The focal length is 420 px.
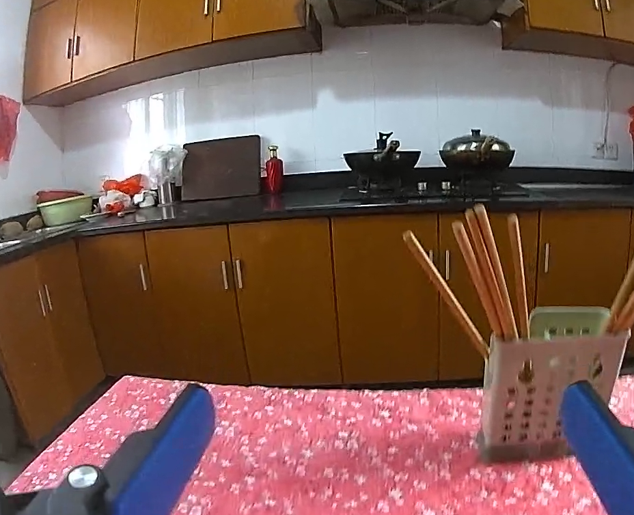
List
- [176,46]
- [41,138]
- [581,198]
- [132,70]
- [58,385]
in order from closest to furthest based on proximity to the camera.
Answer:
1. [581,198]
2. [58,385]
3. [176,46]
4. [132,70]
5. [41,138]

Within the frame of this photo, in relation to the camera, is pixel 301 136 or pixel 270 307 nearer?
pixel 270 307

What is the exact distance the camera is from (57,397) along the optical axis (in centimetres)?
142.1

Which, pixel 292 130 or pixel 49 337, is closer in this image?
pixel 49 337

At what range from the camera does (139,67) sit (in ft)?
5.706

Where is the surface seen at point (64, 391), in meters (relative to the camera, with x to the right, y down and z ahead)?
(-1.084, 0.534, 1.467)

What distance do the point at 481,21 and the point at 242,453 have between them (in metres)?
2.020

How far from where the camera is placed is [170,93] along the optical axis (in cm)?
203.0

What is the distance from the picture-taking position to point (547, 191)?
152.2 cm

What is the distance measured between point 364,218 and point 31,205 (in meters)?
1.852

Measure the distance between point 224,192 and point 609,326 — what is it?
187.9cm

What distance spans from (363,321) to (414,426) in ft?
3.602

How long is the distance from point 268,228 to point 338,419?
3.586ft

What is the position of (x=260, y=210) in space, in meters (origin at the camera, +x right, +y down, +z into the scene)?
(-0.207, -0.169, 1.517)

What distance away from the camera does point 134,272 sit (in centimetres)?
162.6

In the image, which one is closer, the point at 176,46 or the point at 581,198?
the point at 581,198

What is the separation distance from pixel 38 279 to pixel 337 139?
1461 millimetres

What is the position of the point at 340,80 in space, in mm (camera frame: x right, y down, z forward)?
(89, -846, 1883)

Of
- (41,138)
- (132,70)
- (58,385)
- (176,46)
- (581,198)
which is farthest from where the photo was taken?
(41,138)

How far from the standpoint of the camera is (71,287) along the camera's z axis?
5.250 ft

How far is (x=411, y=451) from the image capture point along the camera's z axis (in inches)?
15.37

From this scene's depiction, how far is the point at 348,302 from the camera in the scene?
1.521 m

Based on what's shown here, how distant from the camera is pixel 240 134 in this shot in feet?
6.602
